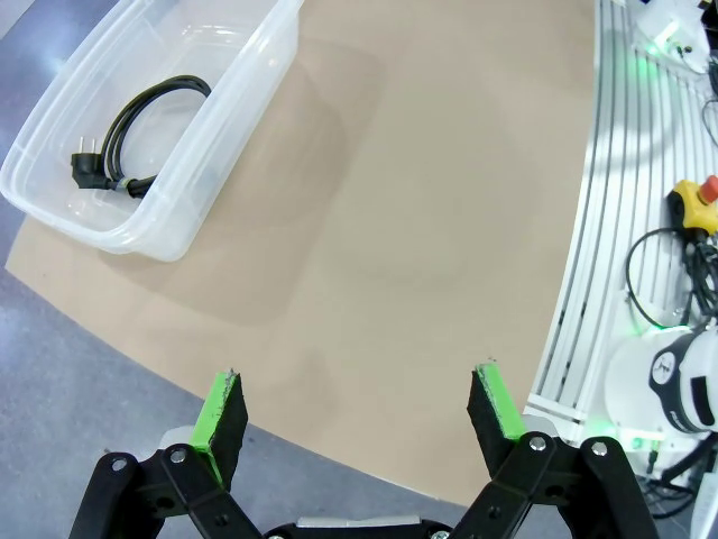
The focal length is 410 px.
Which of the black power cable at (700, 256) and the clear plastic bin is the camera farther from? black power cable
